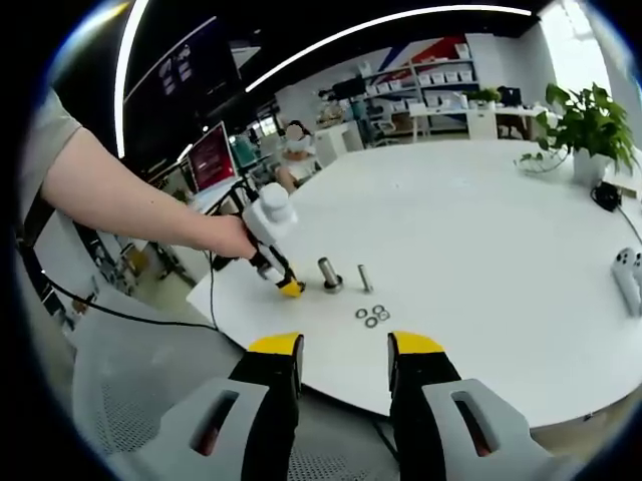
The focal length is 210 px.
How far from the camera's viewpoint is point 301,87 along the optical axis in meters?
4.778

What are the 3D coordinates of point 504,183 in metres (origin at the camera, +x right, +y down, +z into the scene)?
(0.483, -0.163, 0.460)

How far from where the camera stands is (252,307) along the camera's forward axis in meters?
0.405

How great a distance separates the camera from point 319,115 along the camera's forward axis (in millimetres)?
4778

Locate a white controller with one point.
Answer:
[632, 276]

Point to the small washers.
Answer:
(371, 321)

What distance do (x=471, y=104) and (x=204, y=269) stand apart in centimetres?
417.6

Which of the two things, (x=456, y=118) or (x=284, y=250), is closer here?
(x=284, y=250)

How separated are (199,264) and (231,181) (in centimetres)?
156.1

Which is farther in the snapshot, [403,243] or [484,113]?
[484,113]

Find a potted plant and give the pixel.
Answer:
(590, 125)

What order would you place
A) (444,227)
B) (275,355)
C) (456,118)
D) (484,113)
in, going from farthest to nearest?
(456,118)
(484,113)
(444,227)
(275,355)

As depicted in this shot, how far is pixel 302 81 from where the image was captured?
15.246 feet

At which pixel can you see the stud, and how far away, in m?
(329, 274), 0.352 m

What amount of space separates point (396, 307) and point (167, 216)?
33.9 centimetres

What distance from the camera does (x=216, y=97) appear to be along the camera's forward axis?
3.387 metres

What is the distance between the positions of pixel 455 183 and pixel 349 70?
5.595 metres

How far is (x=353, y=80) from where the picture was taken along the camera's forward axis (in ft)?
10.454

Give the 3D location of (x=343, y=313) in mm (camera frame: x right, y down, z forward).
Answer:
(10, 117, 326)

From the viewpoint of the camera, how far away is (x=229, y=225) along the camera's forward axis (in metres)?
0.273

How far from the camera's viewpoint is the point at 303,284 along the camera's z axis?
1.336ft
